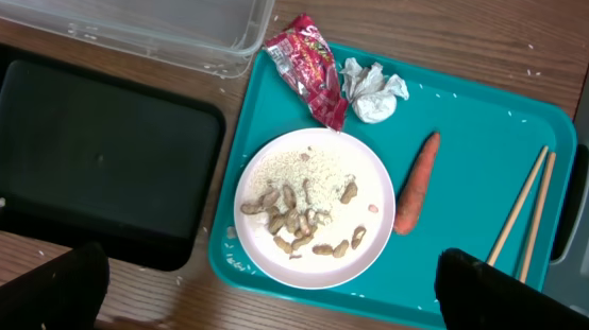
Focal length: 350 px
What horizontal-and-vertical displacement aligns the gripper with the plate seen at (x=325, y=277)? Round it. Say it as you would aloud. -> Right by six centimetres, down by twenty-five centimetres.
How far do I shift left or right to line up with the red wrapper? Round it. Say it as you would aloud. -> Right by three centimetres.
From the tips of the fingers, how far forward along the approach axis is the teal tray seen at (x=495, y=124)? Round it. Say it as you would aloud. -> Thirty-three centimetres.
